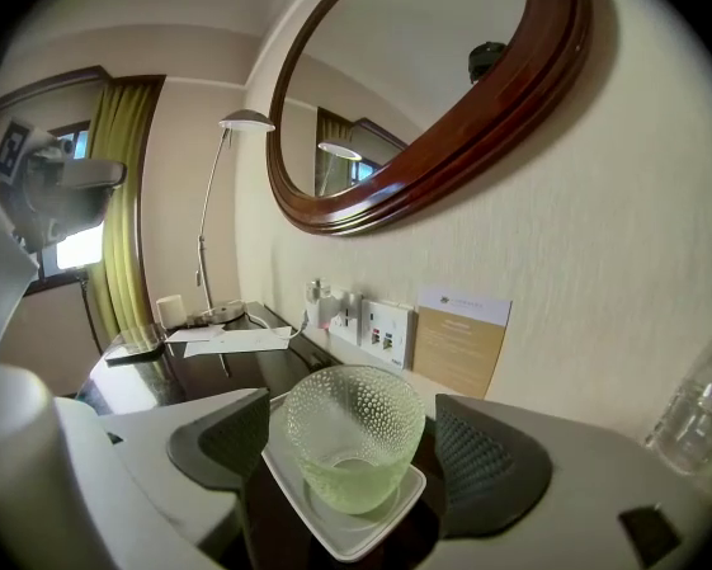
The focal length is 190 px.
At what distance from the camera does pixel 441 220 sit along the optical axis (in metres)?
0.20

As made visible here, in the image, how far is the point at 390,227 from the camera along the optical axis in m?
0.25

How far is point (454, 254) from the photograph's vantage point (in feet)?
0.62

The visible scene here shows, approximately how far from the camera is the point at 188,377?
0.27m

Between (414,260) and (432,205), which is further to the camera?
(414,260)

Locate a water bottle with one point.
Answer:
[707,401]

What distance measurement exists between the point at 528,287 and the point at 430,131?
181 millimetres

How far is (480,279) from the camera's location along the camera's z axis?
0.17 m

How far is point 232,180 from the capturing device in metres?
1.08

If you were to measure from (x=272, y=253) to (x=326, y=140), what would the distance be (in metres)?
0.41

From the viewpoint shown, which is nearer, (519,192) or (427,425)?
(519,192)

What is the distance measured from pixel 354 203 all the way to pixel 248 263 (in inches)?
34.08

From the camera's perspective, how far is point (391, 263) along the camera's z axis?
0.25 meters

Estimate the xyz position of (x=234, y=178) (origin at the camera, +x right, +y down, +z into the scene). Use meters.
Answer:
(-0.820, -0.735, 1.088)

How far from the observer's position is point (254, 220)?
29.97 inches

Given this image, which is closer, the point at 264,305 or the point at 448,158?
the point at 448,158

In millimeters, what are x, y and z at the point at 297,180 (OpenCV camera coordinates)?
(-137, -248, 415)

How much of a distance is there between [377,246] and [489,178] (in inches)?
6.29
